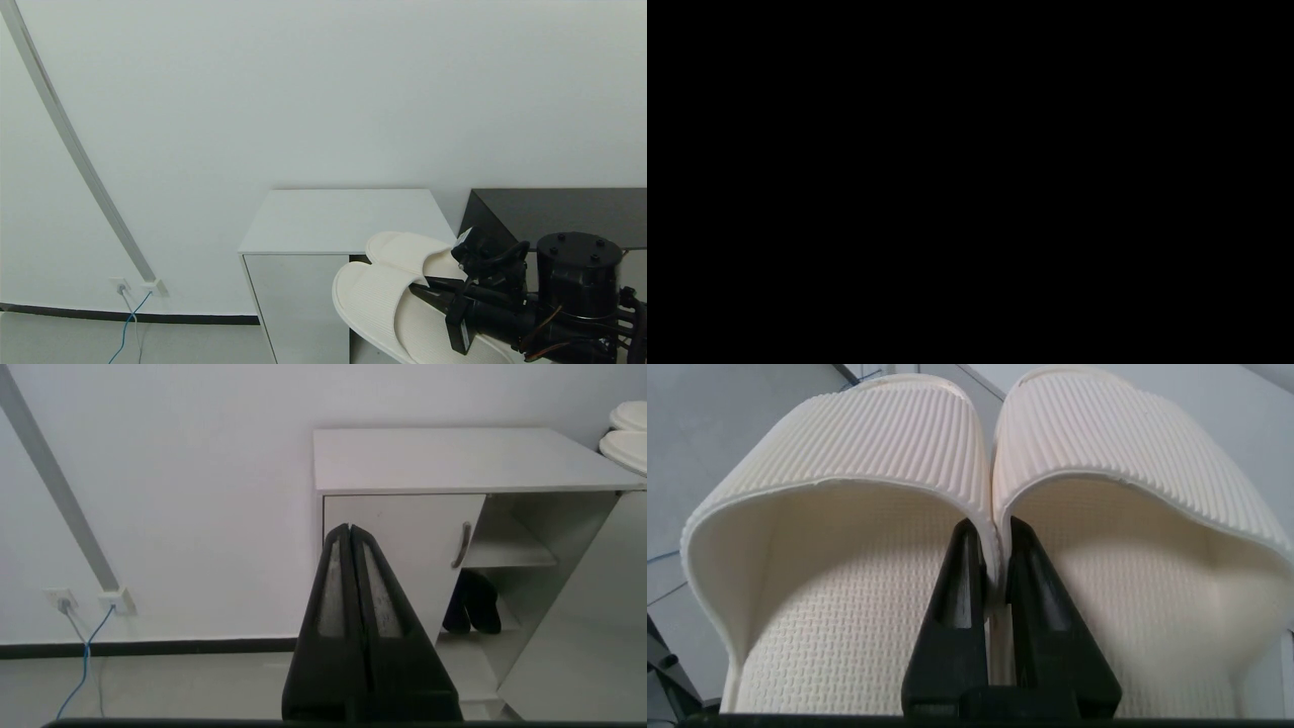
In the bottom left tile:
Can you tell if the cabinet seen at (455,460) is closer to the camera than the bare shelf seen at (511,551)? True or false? true
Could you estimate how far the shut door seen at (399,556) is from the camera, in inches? around 19.7 in
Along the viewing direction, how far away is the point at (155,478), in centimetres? around 67.8 cm
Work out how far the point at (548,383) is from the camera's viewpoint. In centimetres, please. around 60.2 cm
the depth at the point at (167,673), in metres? around 0.991 m
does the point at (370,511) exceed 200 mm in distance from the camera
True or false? true
